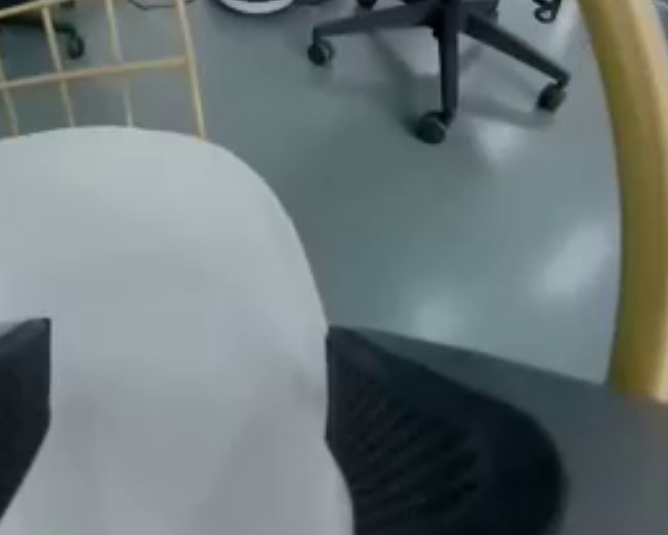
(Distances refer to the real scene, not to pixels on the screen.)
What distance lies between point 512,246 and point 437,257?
0.144 m

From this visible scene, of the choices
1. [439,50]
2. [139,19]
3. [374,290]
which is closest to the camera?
[374,290]

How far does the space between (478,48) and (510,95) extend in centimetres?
19.2

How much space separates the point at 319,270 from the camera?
65.3 cm

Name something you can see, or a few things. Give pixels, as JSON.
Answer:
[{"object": "cushion", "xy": [1, 233]}]

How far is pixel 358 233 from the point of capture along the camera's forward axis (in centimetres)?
69.3

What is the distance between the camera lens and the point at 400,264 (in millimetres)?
678

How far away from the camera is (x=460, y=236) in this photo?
0.716 m

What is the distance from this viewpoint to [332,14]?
101.8 centimetres

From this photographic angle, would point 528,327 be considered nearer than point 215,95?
Yes

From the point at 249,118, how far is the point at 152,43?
441 millimetres

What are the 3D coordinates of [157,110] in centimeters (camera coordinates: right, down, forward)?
(-37.9, -33.9, 76.2)

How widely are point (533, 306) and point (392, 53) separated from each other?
2.212 feet

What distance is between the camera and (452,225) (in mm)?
724

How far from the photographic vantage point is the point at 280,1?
92.7 cm

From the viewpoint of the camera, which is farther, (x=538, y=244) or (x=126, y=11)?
(x=126, y=11)

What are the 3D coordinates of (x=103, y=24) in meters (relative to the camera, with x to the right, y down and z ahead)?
(-0.671, -0.725, 0.891)

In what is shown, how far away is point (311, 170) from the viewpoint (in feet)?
2.437
